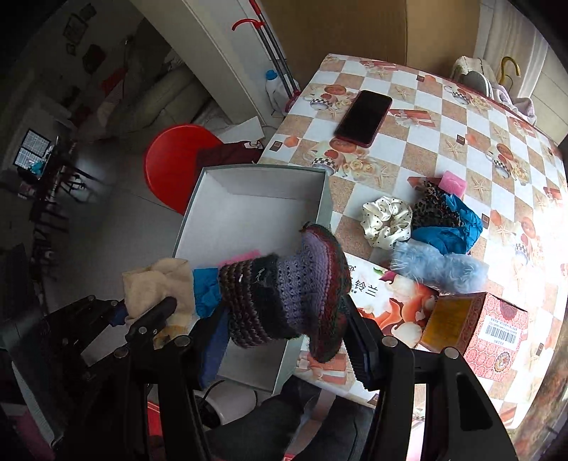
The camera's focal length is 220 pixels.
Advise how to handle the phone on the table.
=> grip it gently by its edges and don't drop it
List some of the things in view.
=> phone, scrunchies, boxes, knitted item, red seat, tablecloth
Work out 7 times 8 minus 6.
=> 50
For this image, determine the depth of the leopard scrunchie located at [431, 209]. Measure in mm. Format: JSON
=> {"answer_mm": 276}
How far would I have to move to get from the leopard scrunchie located at [431, 209] to the dark purple striped knitted hat located at [284, 291] in a straight line, in mm? Format: JSON
=> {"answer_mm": 293}
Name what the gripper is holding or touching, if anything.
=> a striped knitted item
